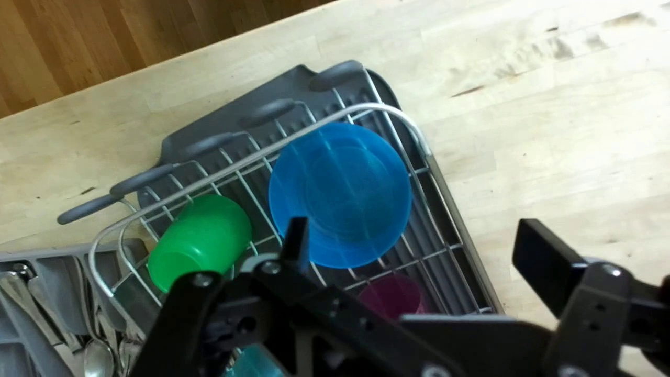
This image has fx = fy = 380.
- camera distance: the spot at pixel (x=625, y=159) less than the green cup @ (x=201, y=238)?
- No.
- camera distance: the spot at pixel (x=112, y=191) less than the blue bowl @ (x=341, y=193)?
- Yes.
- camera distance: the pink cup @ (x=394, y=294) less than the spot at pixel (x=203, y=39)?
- Yes.
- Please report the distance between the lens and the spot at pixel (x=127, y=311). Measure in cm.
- That's 37.1 cm.
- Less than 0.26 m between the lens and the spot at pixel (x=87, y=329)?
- No.
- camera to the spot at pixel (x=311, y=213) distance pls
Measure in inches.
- Somewhere near 14.4 in.
